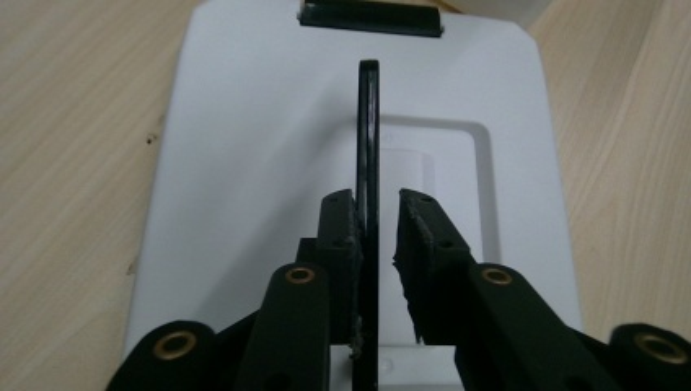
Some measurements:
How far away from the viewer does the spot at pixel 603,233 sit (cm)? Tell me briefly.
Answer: The camera is separated from the spot at pixel 603,233 by 18.2 centimetres.
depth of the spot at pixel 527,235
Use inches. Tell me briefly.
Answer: The distance between the lens and the spot at pixel 527,235 is 5.9 inches.
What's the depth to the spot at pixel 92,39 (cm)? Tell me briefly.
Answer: In this image, the depth of the spot at pixel 92,39 is roughly 18.5 centimetres.
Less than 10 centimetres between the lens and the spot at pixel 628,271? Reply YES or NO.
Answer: NO
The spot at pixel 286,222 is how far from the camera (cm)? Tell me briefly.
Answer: The spot at pixel 286,222 lies at roughly 14.1 centimetres from the camera.
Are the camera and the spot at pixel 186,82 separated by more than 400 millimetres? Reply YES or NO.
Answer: NO
